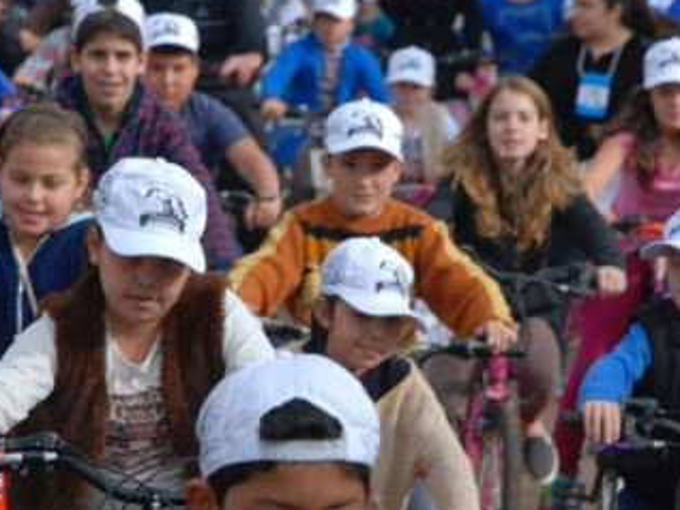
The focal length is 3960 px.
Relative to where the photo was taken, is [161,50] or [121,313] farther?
[161,50]

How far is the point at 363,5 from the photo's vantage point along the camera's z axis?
32486mm

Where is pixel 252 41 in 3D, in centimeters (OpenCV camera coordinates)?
(-47, -114, 2111)

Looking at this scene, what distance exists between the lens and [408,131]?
2265cm

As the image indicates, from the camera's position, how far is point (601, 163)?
1676 cm

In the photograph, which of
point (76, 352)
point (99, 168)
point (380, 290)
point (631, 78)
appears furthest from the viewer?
point (631, 78)

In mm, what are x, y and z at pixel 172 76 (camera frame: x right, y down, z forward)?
(-717, -768, 16992)

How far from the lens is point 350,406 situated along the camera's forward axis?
6.38m

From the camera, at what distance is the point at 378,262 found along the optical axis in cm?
1126

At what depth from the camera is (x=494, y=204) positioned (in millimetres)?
15971

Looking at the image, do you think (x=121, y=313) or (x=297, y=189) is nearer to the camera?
(x=121, y=313)

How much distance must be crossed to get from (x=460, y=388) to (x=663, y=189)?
7.91 ft

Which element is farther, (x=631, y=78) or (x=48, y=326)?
(x=631, y=78)

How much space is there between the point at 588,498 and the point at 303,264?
183 cm

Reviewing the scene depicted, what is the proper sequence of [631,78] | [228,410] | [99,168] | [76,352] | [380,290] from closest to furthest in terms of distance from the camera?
[228,410] → [76,352] → [380,290] → [99,168] → [631,78]

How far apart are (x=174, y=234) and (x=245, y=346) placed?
31 cm

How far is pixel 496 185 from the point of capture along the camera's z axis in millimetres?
16093

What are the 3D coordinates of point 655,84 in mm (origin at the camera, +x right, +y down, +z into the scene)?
(1314, -711, 16505)

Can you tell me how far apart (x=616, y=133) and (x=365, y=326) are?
597 centimetres

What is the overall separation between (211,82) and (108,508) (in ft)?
38.7

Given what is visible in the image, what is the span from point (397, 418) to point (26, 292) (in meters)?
1.14

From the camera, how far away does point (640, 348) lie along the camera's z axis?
11.1 meters

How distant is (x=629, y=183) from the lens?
17026 mm
